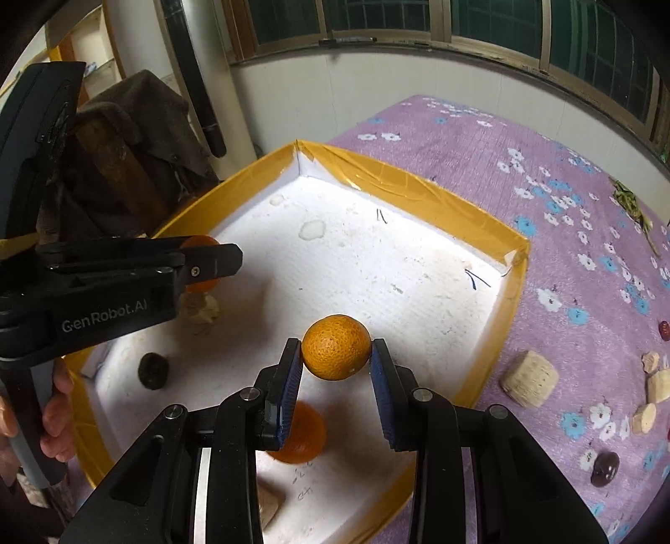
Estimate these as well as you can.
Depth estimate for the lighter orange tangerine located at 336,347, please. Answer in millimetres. 100 millimetres
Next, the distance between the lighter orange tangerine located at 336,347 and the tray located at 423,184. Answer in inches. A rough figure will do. 6 inches
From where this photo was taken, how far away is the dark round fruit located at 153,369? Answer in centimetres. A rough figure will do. 13 centimetres
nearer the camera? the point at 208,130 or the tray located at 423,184 the tray located at 423,184
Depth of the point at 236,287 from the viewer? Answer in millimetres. 181 millimetres
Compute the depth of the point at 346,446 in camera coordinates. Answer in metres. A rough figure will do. 0.12 metres
